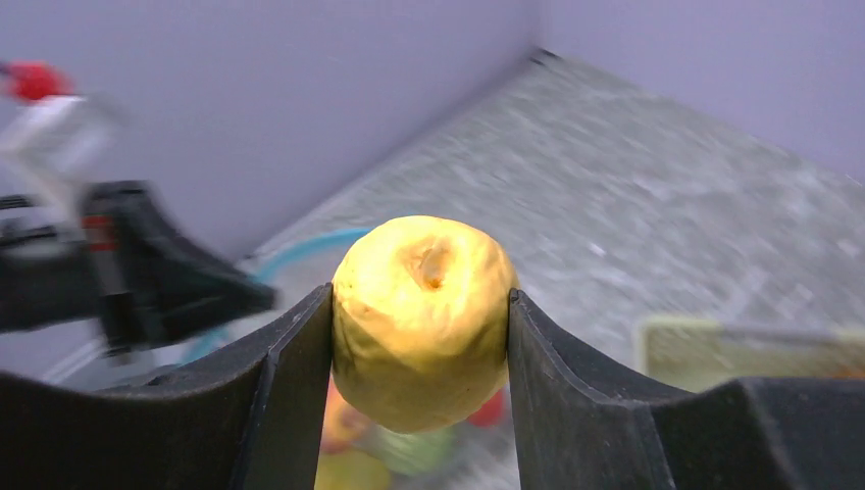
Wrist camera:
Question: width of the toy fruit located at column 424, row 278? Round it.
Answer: 5 centimetres, roughly.

